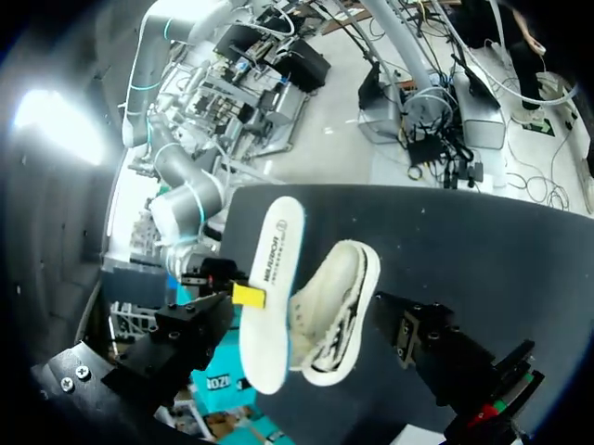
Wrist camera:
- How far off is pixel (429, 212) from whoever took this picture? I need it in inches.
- About 9.8 inches from the camera.
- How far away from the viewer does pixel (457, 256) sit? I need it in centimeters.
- Roughly 20.7 centimeters from the viewpoint.
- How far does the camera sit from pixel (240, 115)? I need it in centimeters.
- The camera is 200.5 centimeters from pixel (240, 115).
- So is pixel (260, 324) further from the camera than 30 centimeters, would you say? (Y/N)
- N
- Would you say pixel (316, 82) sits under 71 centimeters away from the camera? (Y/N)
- N
